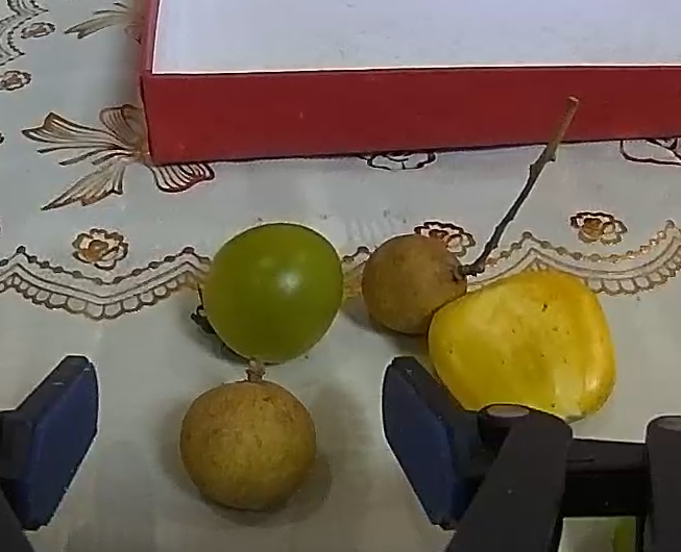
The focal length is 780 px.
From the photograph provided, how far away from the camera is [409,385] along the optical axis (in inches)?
5.02

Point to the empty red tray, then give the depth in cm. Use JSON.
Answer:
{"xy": [499, 109], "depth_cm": 26.4}

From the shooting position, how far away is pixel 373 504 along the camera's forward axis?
0.170m

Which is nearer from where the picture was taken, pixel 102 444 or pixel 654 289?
pixel 102 444

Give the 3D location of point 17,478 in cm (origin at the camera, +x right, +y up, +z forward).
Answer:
(-4.0, -2.6, 9.0)

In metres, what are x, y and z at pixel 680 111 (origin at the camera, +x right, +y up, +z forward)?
(0.133, 0.059, 0.277)

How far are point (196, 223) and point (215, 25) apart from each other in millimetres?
143

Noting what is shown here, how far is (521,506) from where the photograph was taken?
8.1cm

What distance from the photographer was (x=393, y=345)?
0.207m

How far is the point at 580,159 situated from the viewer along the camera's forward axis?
276 millimetres

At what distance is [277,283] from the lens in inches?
7.30

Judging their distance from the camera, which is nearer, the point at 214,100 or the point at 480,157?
the point at 214,100

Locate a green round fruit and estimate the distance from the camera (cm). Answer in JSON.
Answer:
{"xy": [273, 291], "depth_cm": 18.5}

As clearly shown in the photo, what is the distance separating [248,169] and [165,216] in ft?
0.120

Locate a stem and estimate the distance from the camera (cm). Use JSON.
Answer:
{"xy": [519, 201], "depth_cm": 24.9}

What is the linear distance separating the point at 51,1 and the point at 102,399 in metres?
0.273

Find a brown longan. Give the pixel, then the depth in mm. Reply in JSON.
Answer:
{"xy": [248, 446], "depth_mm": 155}

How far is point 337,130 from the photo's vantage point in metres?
0.261

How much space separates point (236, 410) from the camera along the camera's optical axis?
0.516ft

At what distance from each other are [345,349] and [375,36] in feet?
0.605

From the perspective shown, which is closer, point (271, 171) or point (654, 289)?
point (654, 289)
